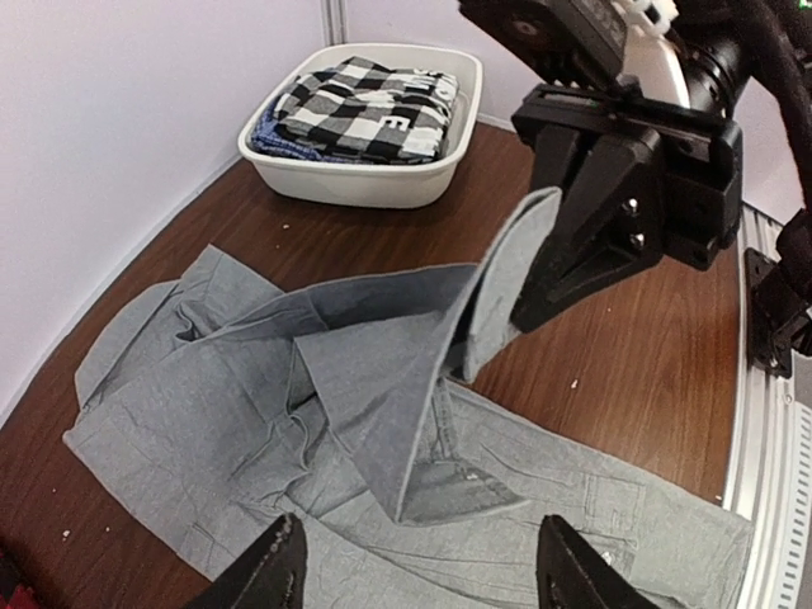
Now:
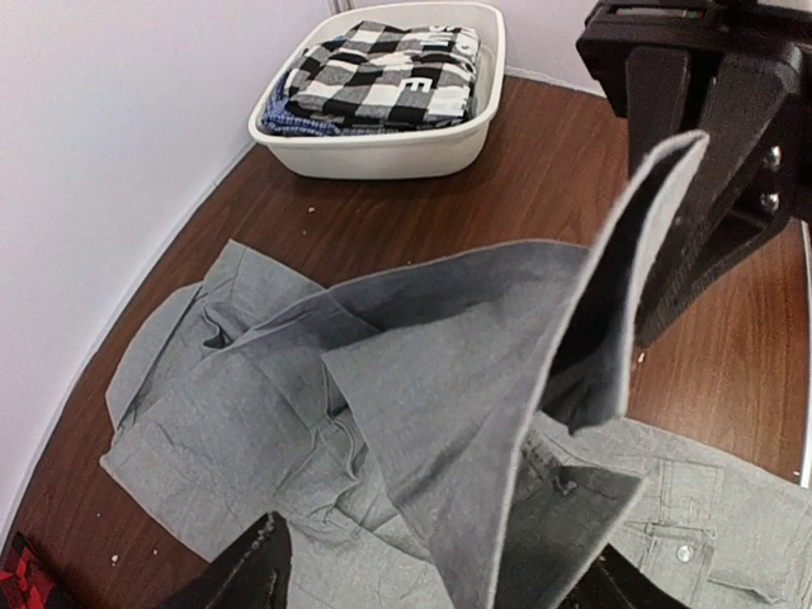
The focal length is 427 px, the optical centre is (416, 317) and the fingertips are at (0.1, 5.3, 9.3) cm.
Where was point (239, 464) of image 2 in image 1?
[198, 449]
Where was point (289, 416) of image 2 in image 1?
[249, 409]
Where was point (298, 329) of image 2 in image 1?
[269, 328]
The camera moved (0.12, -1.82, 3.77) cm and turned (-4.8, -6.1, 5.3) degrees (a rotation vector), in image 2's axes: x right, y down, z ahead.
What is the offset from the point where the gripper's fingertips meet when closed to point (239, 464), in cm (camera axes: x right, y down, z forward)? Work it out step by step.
In image 1: (198, 449)
Lens distortion: too large to triangulate
Depth by eye ≈ 30.6 cm
Right of the camera ≈ -14.1 cm
Down from the camera ≈ 11.8 cm
From the fingertips = (right, down, depth) − fingertips = (-14.1, 11.8, 30.6) − (0.1, 5.3, 9.3) = (-14.2, 6.5, 21.3) cm
If I closed now, would that point be between the fingertips? no
